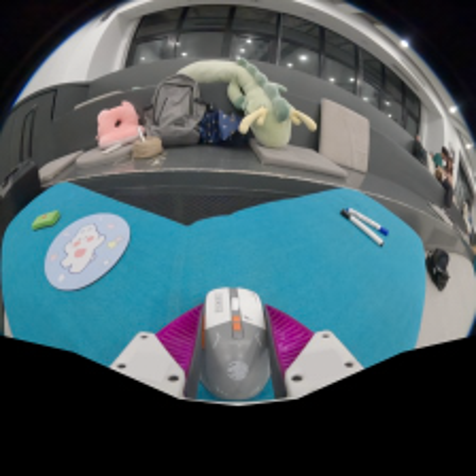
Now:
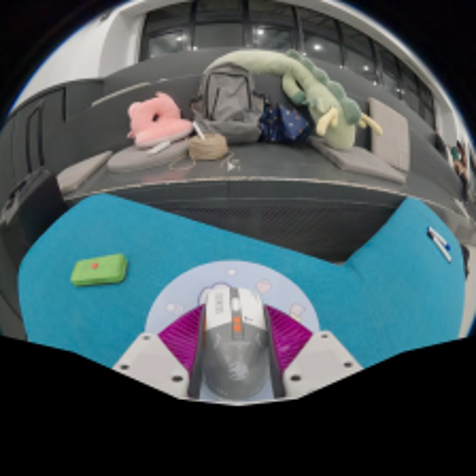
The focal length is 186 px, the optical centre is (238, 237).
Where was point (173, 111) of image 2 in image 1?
[132, 118]
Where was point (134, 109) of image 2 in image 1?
[103, 115]
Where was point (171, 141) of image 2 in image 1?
[122, 143]
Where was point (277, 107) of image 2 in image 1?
[216, 112]
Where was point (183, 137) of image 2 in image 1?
[134, 140]
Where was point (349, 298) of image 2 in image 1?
[166, 241]
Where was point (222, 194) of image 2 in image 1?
[141, 183]
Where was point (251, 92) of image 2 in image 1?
[194, 100]
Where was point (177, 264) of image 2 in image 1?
[81, 217]
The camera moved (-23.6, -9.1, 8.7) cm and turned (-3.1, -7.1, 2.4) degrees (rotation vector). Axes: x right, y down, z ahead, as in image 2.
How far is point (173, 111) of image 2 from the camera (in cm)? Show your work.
Match in image 1: (132, 118)
Lens distortion: too large to triangulate
Depth by eye ≈ 76.3 cm
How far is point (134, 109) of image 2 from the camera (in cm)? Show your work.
Match in image 1: (103, 115)
Lens distortion: too large to triangulate
Depth by eye ≈ 63.4 cm
